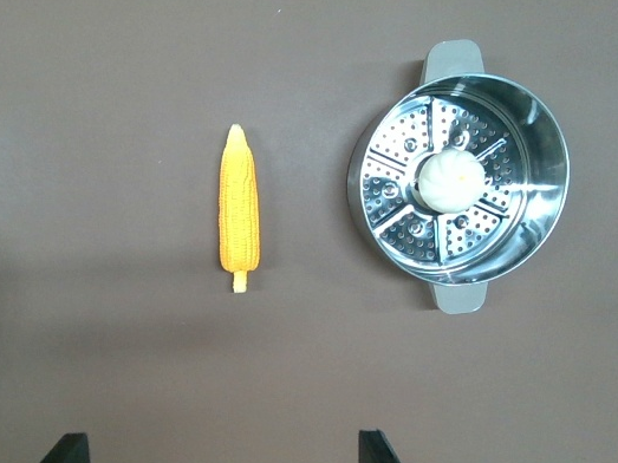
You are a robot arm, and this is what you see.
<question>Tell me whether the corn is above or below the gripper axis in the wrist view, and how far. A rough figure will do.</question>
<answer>up by 113 mm</answer>
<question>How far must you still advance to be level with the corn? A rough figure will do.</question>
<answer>411 mm</answer>
